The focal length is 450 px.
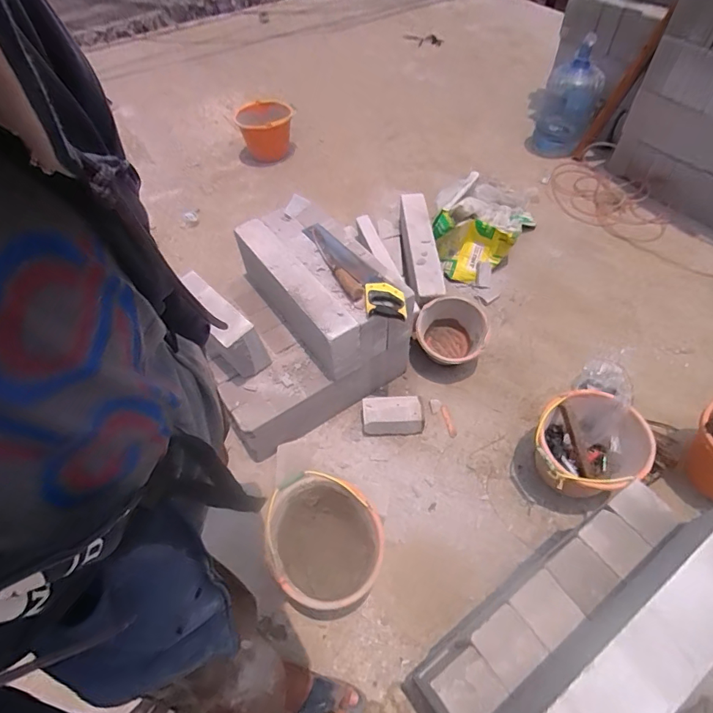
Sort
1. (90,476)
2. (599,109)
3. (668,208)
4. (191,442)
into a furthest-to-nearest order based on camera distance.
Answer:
(599,109), (668,208), (191,442), (90,476)

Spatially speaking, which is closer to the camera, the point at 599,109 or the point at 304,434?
the point at 304,434

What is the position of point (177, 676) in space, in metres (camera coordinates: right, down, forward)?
(-0.223, 0.396, 0.560)

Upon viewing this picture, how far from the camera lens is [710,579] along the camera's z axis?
0.68 meters

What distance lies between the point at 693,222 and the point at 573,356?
1.01 metres

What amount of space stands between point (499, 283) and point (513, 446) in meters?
0.72

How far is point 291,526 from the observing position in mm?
1249

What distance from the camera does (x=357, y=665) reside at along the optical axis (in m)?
1.13

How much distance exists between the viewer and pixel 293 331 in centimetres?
149.4

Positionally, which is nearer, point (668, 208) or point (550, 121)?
point (668, 208)

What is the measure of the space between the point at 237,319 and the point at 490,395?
896 millimetres

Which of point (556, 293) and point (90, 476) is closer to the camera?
point (90, 476)

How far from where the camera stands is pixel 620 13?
80.16 inches

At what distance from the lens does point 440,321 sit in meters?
1.67

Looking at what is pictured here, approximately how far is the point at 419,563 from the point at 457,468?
1.026 ft

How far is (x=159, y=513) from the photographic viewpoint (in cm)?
47.5

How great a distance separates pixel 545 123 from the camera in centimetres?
243.2

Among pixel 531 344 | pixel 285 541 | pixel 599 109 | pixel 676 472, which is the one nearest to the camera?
pixel 285 541

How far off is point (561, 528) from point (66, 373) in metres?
1.39

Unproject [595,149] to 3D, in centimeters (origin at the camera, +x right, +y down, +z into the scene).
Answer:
(125.4, -108.5, 236.8)

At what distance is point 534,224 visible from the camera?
81.52 inches

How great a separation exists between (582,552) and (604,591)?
7.4 centimetres

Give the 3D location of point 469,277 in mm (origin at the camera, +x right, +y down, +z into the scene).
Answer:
(472, -327, 1879)
